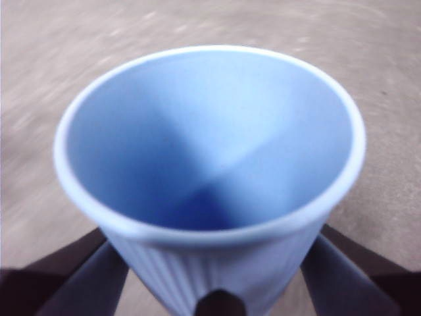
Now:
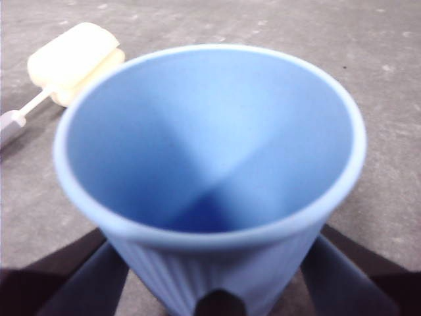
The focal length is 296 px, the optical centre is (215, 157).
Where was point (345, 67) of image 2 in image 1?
[384, 93]
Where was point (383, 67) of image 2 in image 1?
[419, 94]
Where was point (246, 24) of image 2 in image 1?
[288, 40]
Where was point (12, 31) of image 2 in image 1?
[68, 39]
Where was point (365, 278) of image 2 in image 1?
on the gripper
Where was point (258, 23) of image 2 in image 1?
[300, 40]
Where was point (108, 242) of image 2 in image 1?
on the gripper
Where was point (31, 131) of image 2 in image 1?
hidden
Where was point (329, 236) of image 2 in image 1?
on the gripper
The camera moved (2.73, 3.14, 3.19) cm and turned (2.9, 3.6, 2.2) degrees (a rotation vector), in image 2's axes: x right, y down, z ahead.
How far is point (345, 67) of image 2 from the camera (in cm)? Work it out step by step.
Same point in image 1: (384, 93)
Lens distortion: small
Without the rotation = (384, 93) rotated by (-2.9, -3.6, -2.2) degrees = (357, 105)
Parallax in y = 105 - 67 = 38 px
Pixels from centre = 105 - 157 = -52 px
Depth = (focal length × move down - pixels from centre × move ahead) / parallax = (296 × 3.14 - (-52) × 3.19) / 38 = (929.44 - (-165.88)) / 38 = 1095.32 / 38 = 28.8 cm
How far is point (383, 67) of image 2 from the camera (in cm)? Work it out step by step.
Same point in image 1: (419, 94)
Lens distortion: small
Without the rotation = (419, 94) rotated by (-2.9, -3.6, -2.2) degrees = (389, 105)
Parallax in y = 105 - 67 = 38 px
Pixels from centre = 105 - 157 = -52 px
Depth = (focal length × move down - pixels from centre × move ahead) / parallax = (296 × 3.14 - (-52) × 3.19) / 38 = (929.44 - (-165.88)) / 38 = 1095.32 / 38 = 28.8 cm
